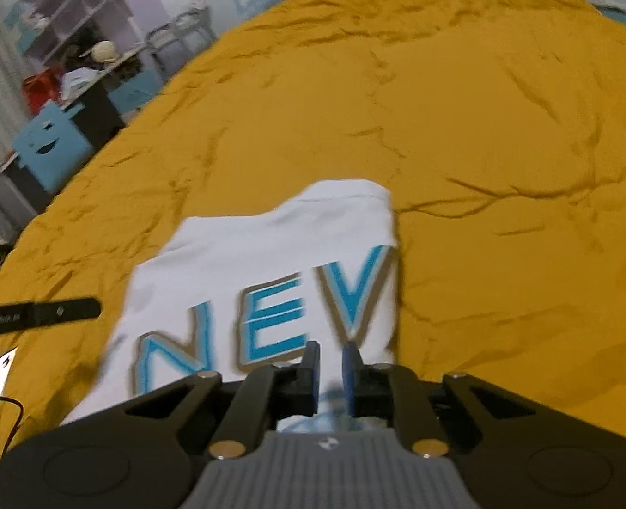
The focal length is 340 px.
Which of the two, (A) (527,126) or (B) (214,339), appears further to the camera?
(A) (527,126)

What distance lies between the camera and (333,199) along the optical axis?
29.5 centimetres

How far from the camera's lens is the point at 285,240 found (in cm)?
29.2

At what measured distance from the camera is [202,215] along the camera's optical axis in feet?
1.364

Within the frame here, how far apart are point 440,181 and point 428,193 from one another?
19 mm

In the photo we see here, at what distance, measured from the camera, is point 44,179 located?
1.498 meters

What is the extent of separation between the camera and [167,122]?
77.9 centimetres

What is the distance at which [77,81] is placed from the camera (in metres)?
1.700

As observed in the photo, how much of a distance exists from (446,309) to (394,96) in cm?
35.4

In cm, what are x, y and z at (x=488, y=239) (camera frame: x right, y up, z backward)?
(13.6, 1.3, -24.3)

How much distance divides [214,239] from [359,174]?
0.163 metres

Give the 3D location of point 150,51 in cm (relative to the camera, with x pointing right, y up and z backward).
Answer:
(-89.4, 111.3, -149.1)

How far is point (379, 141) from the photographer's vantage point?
15.26 inches

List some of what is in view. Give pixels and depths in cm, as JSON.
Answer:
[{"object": "shirt", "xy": [260, 280], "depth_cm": 27.1}]

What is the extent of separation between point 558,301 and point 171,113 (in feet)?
3.075

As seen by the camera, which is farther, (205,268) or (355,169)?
(355,169)

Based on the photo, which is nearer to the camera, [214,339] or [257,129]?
[214,339]

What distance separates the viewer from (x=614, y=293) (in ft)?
0.540
